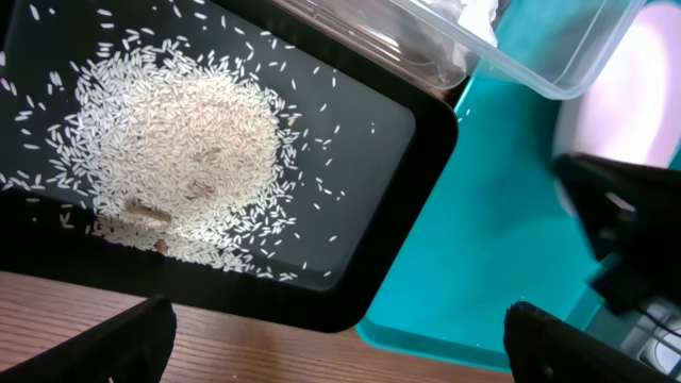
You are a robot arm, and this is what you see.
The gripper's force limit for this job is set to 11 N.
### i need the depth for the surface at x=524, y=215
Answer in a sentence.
In camera coordinates, the surface at x=524, y=215 has a depth of 33.3 cm.

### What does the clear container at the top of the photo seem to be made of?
It seems to be made of transparent plastic.

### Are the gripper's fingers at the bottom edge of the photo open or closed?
The gripper is open, with its two fingers spread wide apart.

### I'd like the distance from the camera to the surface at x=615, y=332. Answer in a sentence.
Measured from the camera, the surface at x=615, y=332 is 37.9 cm away.

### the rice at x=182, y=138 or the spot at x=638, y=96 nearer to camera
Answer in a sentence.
Of the two, the rice at x=182, y=138 and the spot at x=638, y=96, the one nearest the camera is the rice.

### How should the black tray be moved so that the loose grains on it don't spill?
Keep it level and move it slowly and smoothly.

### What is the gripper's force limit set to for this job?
11 N

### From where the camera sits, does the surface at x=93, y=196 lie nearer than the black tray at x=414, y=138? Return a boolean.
True

